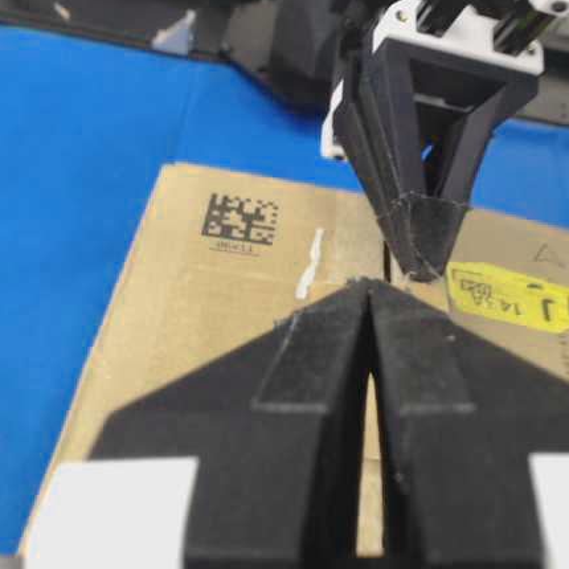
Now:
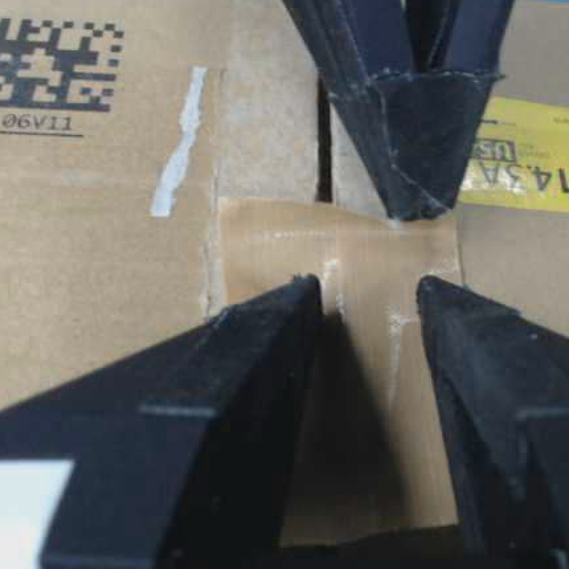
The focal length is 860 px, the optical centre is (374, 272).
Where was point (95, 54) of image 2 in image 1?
[263, 216]
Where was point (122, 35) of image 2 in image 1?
[277, 208]
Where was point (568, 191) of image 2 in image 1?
[519, 314]
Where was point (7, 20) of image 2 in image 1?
[215, 194]
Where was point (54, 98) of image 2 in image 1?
[243, 236]
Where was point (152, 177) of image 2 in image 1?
[296, 279]
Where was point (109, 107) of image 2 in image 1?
[272, 243]
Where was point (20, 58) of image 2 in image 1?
[224, 214]
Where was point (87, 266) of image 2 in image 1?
[263, 317]
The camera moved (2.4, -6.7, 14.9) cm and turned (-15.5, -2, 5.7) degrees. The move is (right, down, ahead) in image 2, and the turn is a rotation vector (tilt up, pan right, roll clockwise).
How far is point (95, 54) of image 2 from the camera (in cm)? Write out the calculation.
Match in image 1: (263, 216)
Lens distortion: small
Corrected for the turn = (263, 216) rotated by (15.5, 2, -5.7) degrees = (271, -16)
Parallax in x = 271 − 95 = 176 px
Pixels from centre = 271 − 374 = -103 px
Depth = (focal length × move right − pixels from centre × move ahead) / parallax = (860 × 2.4 − (-103) × 14.9) / 176 = (2064 − (-1534.7)) / 176 = 3598.7 / 176 = 20.4 cm
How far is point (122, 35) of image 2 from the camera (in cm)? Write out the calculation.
Match in image 1: (277, 208)
Lens distortion: small
Corrected for the turn = (277, 208) rotated by (15.5, 2, -5.7) degrees = (284, -26)
Parallax in x = 284 − 122 = 162 px
Pixels from centre = 284 − 374 = -90 px
Depth = (focal length × move right − pixels from centre × move ahead) / parallax = (860 × 2.4 − (-90) × 14.9) / 162 = (2064 − (-1341)) / 162 = 3405 / 162 = 21.0 cm
